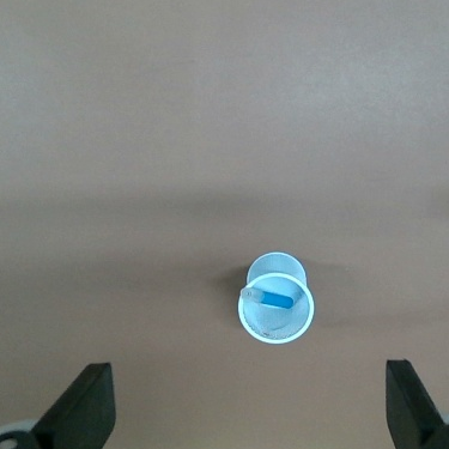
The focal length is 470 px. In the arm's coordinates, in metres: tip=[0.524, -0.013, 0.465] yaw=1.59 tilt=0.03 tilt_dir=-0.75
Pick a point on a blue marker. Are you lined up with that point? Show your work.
Blue marker: at (274, 299)
Spot straight below the gripper: (276, 197)
Gap right in the picture ~ -0.002 m
Gap up in the picture ~ -0.125 m
Picture right, in the arm's axes = (cos(yaw), sin(yaw)) = (cos(1.59), sin(1.59)) = (-0.019, 1.000)
Picture up, in the arm's axes = (-sin(yaw), cos(yaw)) = (-1.000, -0.019)
Move = gap right * picture right + gap up * picture up = -0.002 * (-0.019, 1.000) + (-0.125) * (-1.000, -0.019) = (0.125, 0.000) m
New position = tip + move = (0.524, -0.013) + (0.125, 0.000) = (0.649, -0.013) m
Length of the move = sqrt(0.125**2 + 0.000**2) = 0.125 m
Lined up (within 0.02 m)? 0.125 >= 0.02, so no
